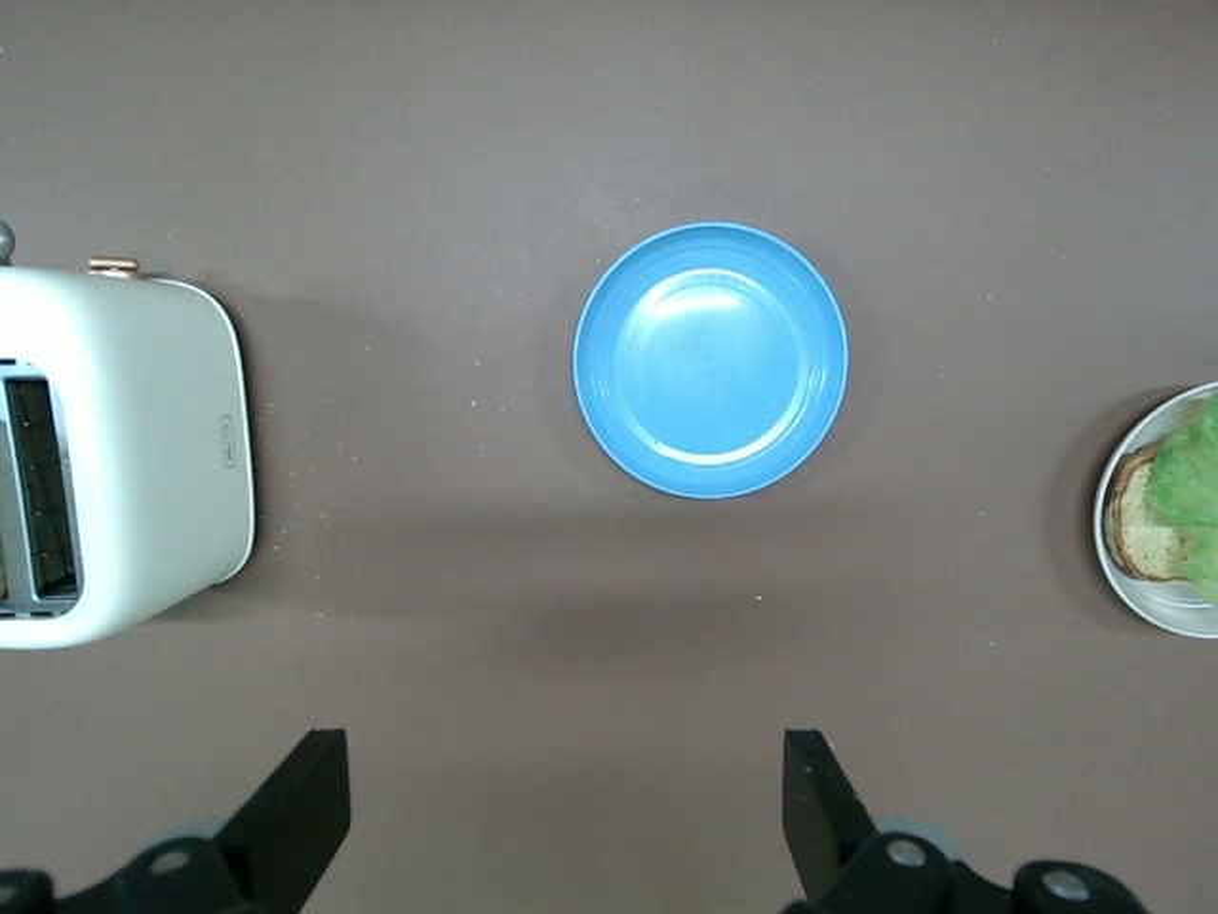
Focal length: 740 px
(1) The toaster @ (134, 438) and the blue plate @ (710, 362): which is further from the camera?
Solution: The blue plate.
